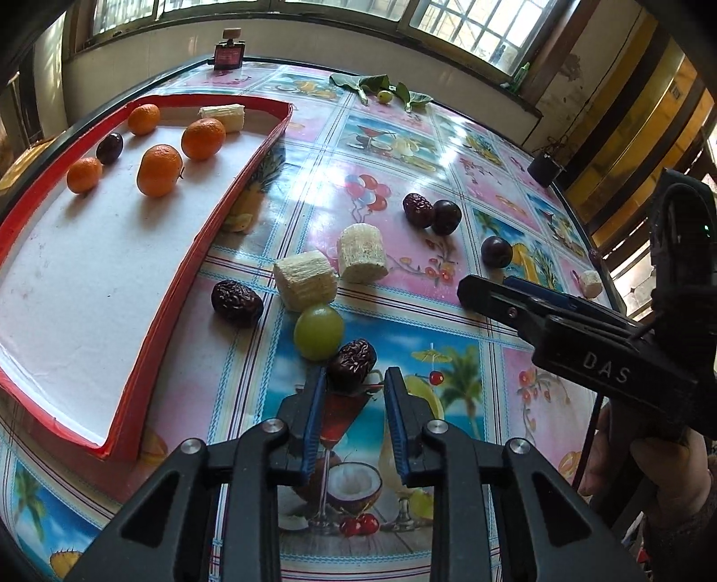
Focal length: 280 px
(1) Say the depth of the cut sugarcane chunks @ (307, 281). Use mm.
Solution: 123 mm
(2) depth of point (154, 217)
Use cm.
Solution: 13.8 cm
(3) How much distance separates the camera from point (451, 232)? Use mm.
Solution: 204 mm
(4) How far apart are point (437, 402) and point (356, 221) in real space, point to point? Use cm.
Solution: 12.8 cm
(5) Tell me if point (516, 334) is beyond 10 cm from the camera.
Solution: yes
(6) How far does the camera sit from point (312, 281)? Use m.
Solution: 0.124 m
